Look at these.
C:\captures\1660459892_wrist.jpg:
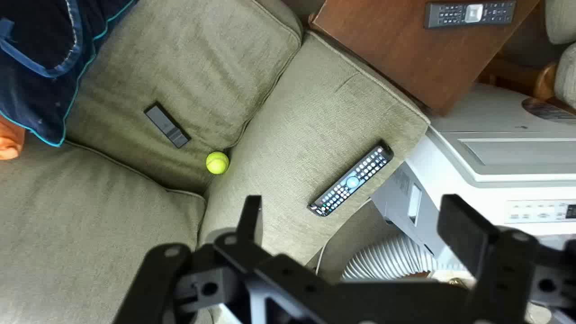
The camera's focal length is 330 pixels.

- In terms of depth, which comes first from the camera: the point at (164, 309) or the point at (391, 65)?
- the point at (164, 309)
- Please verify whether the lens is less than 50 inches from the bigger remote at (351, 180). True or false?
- true
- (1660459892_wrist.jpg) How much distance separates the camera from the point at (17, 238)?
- 24.3 inches
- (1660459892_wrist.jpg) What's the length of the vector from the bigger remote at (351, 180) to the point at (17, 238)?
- 25.5 inches
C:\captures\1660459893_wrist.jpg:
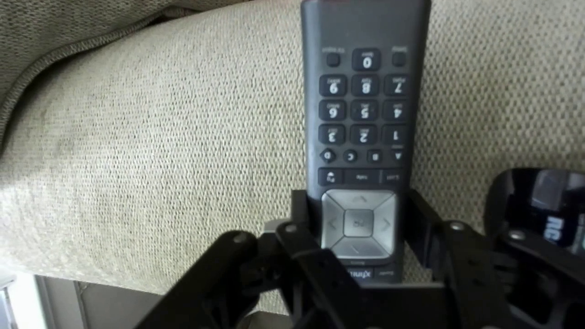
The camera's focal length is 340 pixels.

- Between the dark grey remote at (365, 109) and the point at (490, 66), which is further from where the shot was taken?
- the point at (490, 66)
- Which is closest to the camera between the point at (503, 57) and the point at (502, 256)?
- the point at (502, 256)
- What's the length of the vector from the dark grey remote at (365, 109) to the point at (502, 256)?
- 2.8 inches
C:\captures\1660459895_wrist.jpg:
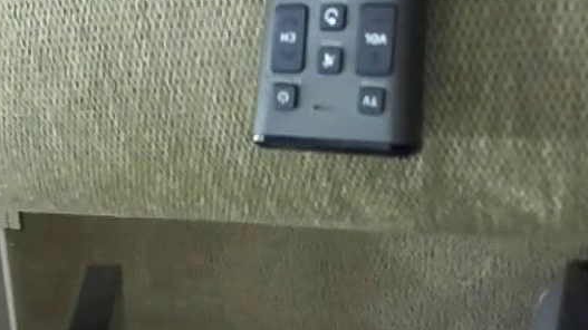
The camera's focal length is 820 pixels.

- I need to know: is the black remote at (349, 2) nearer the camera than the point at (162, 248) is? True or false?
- true
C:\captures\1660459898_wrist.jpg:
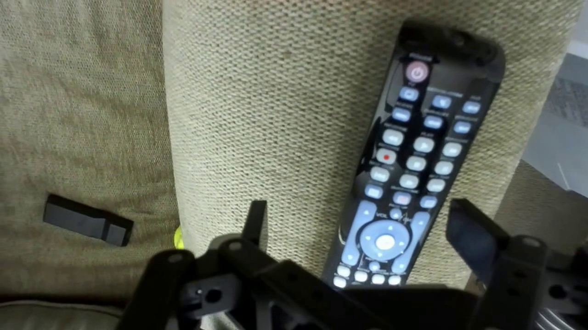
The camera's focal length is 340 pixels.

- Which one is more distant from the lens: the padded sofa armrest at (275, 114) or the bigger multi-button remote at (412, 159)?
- the padded sofa armrest
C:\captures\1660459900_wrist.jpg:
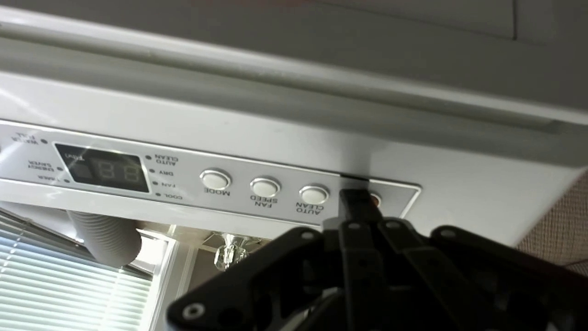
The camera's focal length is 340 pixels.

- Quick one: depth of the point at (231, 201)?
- 7.4 inches
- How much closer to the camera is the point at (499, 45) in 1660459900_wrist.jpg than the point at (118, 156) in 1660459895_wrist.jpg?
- 7.5 inches
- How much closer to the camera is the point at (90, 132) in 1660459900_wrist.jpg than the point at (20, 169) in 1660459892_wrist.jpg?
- 21.3 inches
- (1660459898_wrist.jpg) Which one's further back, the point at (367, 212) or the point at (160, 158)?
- the point at (160, 158)
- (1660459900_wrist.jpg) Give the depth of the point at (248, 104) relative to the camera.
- 5.8 inches
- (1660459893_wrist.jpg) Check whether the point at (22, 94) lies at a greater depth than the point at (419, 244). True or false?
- true
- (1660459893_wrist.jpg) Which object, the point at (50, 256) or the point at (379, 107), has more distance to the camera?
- the point at (50, 256)
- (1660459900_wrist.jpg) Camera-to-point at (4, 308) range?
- 39.4 inches
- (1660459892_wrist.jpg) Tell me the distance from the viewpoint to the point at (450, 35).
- 28.6 inches
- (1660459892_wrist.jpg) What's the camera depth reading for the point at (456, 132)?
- 30.1 inches
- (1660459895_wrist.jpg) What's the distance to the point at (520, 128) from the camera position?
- 11.0 inches
